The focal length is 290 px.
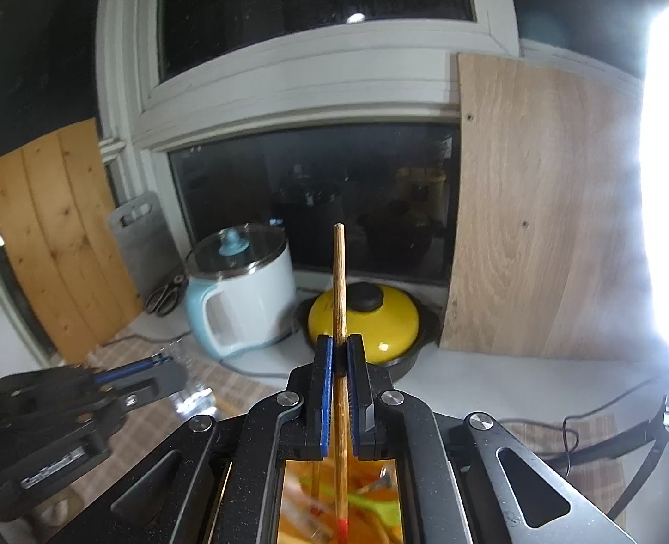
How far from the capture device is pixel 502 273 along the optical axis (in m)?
0.323

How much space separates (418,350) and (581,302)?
25.7 centimetres

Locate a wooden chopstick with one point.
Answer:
(339,295)

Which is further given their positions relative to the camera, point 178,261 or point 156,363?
point 178,261

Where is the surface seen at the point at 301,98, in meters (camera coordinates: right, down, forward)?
(-0.046, -0.238, 0.337)

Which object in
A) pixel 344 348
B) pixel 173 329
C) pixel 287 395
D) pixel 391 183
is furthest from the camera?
pixel 173 329

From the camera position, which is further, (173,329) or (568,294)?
(173,329)

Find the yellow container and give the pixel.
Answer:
(325,512)

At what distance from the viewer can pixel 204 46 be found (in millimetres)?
351

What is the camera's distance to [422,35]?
24.7 cm

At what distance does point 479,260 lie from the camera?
328mm

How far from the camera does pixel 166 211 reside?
582mm

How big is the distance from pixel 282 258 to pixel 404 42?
1.123 feet

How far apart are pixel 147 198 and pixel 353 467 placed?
2.109 feet

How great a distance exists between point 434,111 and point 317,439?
0.378 metres

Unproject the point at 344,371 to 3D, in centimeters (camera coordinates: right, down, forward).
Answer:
(0.4, 4.0, 11.0)

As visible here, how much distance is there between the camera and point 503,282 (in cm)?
32.7

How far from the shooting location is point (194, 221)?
62.6cm

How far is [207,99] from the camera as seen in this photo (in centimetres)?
37.9
